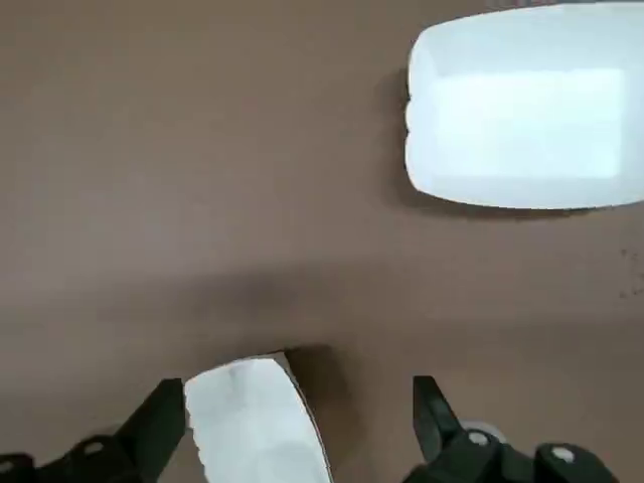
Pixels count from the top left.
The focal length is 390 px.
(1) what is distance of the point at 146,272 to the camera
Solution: 32.0 centimetres
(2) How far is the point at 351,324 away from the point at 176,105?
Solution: 22.1 centimetres
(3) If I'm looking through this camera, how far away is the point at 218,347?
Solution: 30.6 centimetres
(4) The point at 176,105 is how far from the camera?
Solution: 31.1 centimetres
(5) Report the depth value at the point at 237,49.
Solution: 29.8 centimetres
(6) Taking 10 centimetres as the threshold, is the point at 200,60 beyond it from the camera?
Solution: yes
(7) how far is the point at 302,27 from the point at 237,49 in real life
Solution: 5.3 centimetres
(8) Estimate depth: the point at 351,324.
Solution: 28.2 centimetres
